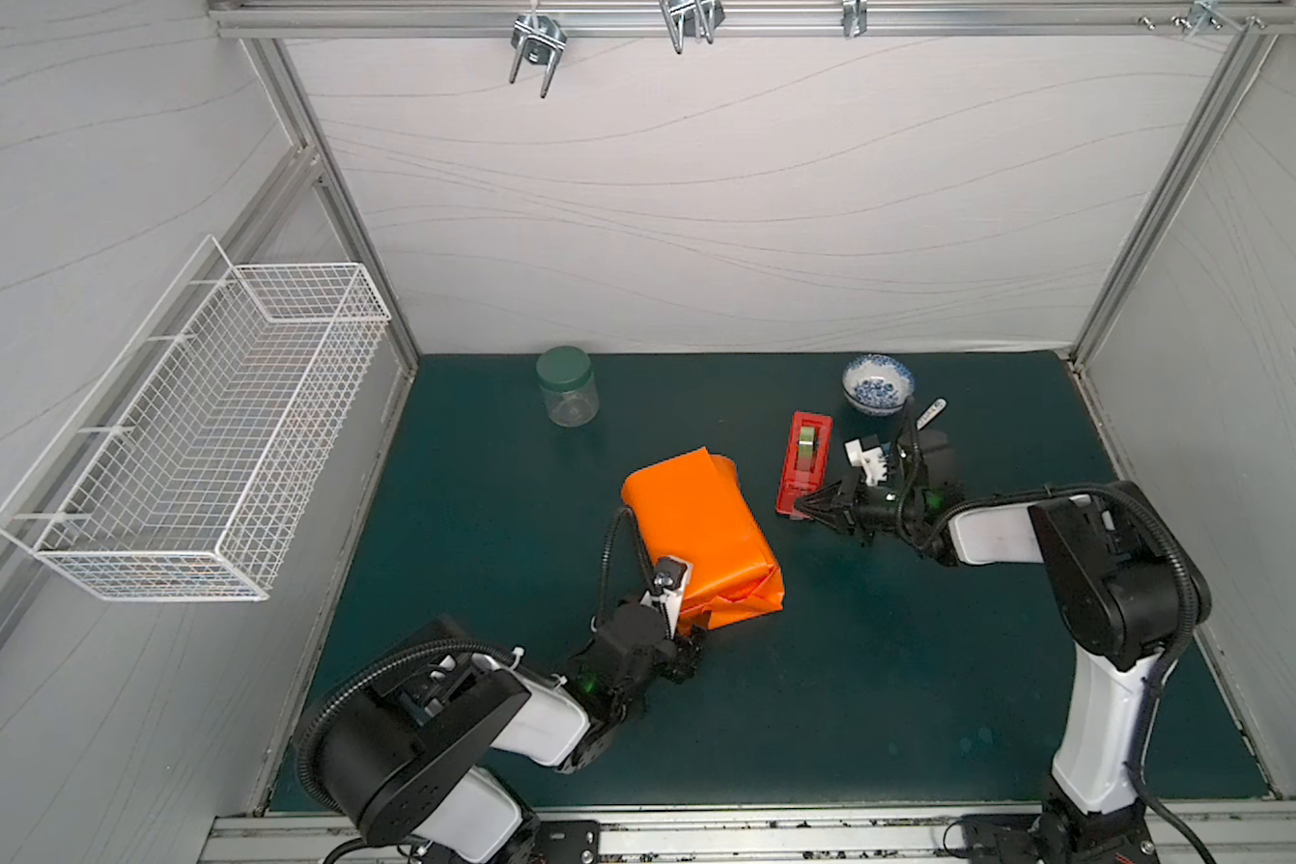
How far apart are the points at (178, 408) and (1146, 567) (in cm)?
89.3
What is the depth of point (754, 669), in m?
0.89
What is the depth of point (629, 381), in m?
1.14
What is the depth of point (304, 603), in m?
0.95
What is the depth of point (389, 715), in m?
0.47
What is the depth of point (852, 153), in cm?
98.7
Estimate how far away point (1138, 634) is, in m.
0.54
